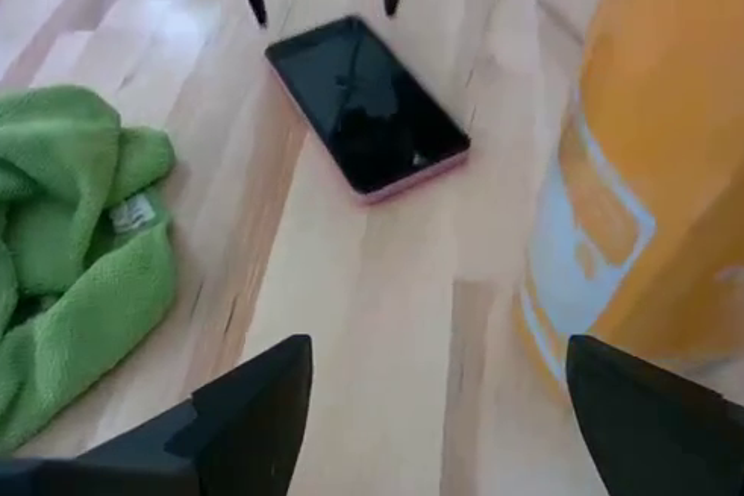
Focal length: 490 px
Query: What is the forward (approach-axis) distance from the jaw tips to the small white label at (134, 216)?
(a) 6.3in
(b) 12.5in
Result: (a) 6.3in
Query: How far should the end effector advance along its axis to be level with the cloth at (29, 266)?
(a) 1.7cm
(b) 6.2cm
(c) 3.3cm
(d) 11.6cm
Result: (d) 11.6cm
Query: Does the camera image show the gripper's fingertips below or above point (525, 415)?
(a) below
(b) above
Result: (b) above
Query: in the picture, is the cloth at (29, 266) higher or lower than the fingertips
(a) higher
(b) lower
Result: (a) higher
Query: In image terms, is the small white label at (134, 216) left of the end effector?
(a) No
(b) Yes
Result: (b) Yes
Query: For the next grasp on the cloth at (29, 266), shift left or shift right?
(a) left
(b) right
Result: (a) left
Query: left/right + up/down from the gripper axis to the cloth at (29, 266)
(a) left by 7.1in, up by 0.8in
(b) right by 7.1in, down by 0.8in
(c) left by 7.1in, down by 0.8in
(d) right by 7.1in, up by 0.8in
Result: (c) left by 7.1in, down by 0.8in
